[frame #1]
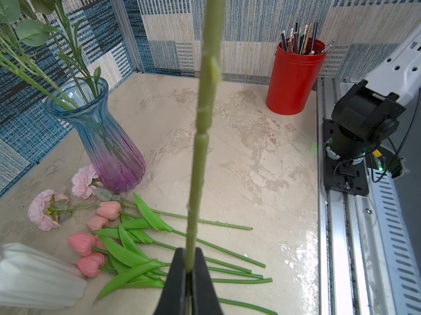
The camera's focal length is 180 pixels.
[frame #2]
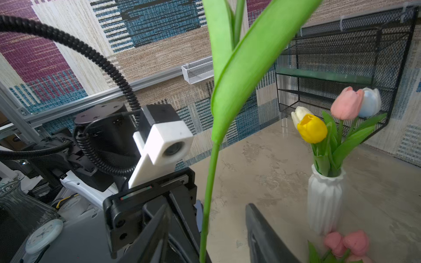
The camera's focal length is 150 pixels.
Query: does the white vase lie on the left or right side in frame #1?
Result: Left
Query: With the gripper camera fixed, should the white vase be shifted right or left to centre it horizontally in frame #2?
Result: Left
